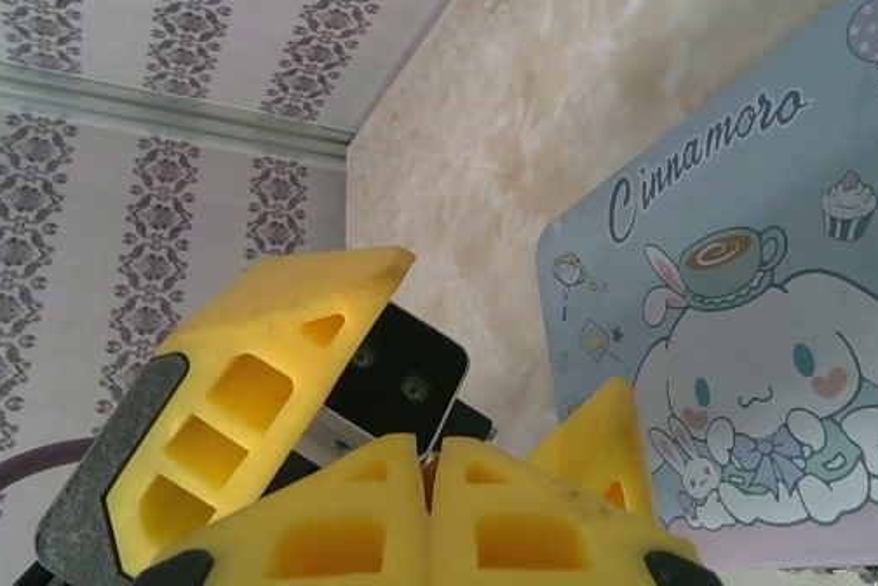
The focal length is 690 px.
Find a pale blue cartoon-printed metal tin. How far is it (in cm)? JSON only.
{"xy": [774, 271], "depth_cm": 18.2}
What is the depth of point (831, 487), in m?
0.16
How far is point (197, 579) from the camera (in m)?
0.06
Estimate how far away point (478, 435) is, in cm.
20.4
